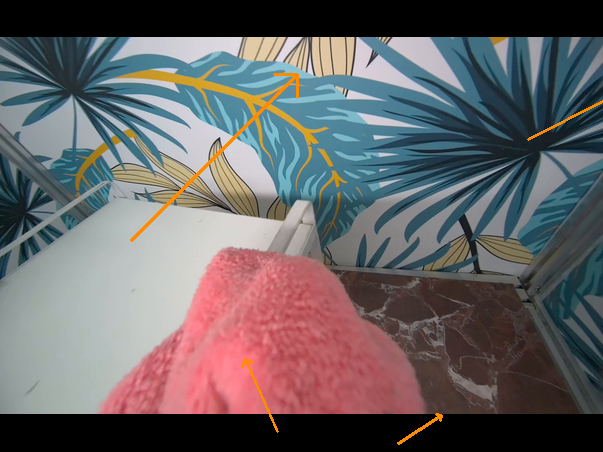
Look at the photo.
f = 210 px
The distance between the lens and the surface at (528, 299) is 17.2 inches.
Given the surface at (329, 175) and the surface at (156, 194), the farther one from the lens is the surface at (156, 194).
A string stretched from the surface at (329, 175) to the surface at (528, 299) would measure 18.8 inches.
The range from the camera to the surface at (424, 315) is 17.2 inches.
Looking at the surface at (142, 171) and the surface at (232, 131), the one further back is the surface at (142, 171).
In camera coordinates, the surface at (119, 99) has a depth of 16.2 inches.
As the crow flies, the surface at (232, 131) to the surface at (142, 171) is 11.2 inches.
